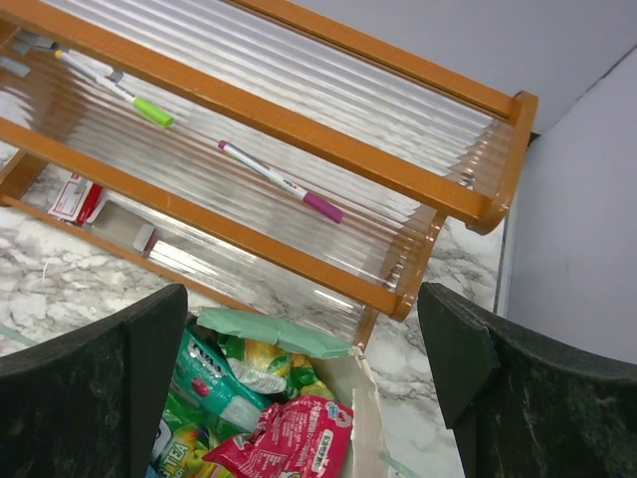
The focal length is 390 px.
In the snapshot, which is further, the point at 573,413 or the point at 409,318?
the point at 409,318

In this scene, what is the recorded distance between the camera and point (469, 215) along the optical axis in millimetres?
239

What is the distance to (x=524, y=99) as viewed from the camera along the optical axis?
256 millimetres

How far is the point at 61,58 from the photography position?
394mm

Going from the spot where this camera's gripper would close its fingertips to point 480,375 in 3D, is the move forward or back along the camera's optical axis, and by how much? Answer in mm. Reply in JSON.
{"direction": "back", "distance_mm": 55}

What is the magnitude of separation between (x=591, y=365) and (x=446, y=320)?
51mm

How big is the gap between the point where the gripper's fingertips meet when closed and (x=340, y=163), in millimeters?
121

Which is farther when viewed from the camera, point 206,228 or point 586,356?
point 206,228

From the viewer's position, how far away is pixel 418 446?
46.3cm

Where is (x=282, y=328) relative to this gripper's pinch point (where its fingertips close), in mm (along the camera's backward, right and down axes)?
(-118, -19, 41)

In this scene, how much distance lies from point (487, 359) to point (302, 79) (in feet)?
0.778

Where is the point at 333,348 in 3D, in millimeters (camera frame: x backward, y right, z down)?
(-264, 9, 72)

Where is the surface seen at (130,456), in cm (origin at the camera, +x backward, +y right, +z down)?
(-10.2, -5.0, 5.7)

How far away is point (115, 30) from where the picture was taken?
0.856 feet

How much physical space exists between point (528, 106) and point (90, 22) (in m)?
0.296

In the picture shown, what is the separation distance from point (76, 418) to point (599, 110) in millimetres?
642

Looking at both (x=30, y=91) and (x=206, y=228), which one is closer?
(x=206, y=228)

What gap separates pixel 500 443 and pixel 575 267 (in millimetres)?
469

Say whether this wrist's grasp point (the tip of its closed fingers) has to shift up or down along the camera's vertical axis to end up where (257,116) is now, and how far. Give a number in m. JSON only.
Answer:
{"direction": "up", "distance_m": 0.096}

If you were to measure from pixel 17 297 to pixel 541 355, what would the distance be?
1.852 ft

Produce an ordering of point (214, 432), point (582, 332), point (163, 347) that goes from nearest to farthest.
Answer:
point (163, 347) → point (214, 432) → point (582, 332)

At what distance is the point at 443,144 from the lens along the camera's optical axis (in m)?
0.290

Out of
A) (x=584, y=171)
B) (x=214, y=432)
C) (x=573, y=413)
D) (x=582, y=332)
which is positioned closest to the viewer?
(x=573, y=413)

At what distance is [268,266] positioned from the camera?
1.682ft

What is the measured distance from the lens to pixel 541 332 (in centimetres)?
49.2

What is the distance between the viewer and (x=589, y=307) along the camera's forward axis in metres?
0.429

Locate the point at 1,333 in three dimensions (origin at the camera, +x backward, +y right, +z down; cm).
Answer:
(-45.0, -37.1, 10.7)
